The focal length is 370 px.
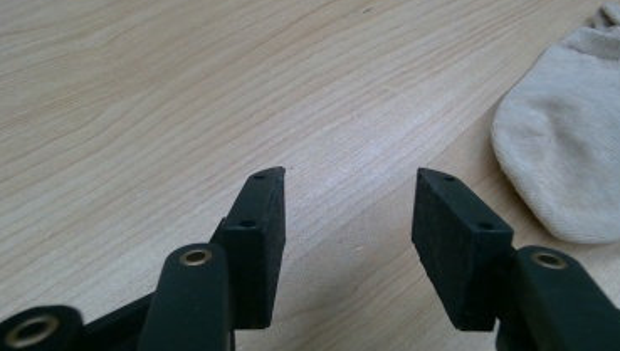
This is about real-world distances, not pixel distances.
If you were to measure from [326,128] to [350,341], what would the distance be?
9.3 centimetres

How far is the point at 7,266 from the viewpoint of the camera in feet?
0.475

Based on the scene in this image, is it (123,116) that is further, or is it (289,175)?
(123,116)

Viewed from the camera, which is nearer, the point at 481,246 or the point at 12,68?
the point at 481,246

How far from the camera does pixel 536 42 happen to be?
0.198m

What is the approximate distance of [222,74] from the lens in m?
0.194

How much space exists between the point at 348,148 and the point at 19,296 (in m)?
0.143

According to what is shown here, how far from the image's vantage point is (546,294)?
2.28 inches

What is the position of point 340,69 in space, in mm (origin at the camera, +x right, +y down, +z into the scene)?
(16, -56, 192)

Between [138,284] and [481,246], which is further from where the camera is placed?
[138,284]

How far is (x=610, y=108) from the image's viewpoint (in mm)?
157

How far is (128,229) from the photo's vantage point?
151mm

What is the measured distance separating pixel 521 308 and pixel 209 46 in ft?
0.641

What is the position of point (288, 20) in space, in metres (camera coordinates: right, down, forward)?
(-0.013, -0.091, 0.214)

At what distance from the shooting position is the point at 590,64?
0.595 feet

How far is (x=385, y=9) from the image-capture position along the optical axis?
8.53 inches

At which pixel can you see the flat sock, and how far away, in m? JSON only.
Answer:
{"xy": [590, 143], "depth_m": 0.149}

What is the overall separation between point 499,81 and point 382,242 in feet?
0.360
